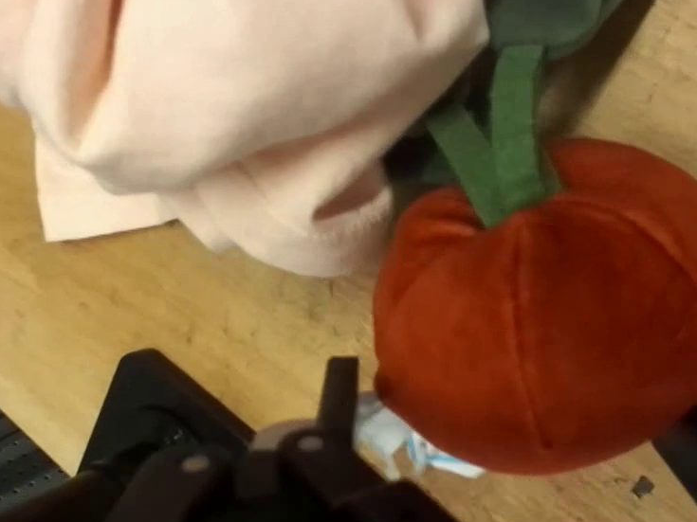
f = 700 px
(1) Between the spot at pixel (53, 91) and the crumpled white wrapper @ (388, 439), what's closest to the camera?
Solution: It looks like the spot at pixel (53, 91) is nearer.
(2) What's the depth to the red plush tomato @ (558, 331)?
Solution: It's 11.7 cm away.
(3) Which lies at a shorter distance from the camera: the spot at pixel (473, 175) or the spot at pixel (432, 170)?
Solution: The spot at pixel (473, 175) sits closer.
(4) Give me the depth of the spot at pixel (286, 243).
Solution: That's 16.7 cm.
